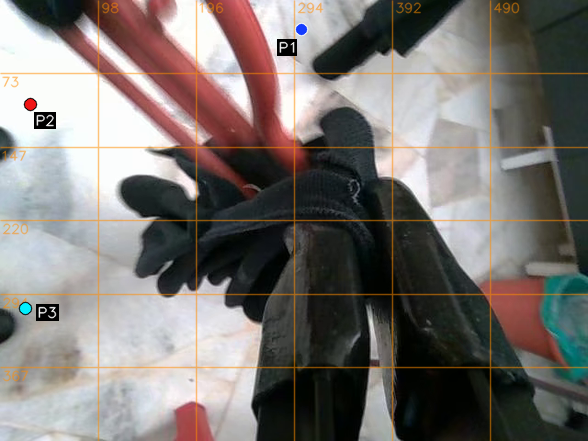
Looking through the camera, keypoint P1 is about 936 mm away.
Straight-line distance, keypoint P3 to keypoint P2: 366 mm.
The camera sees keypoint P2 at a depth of 672 mm.
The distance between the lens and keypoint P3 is 659 mm.
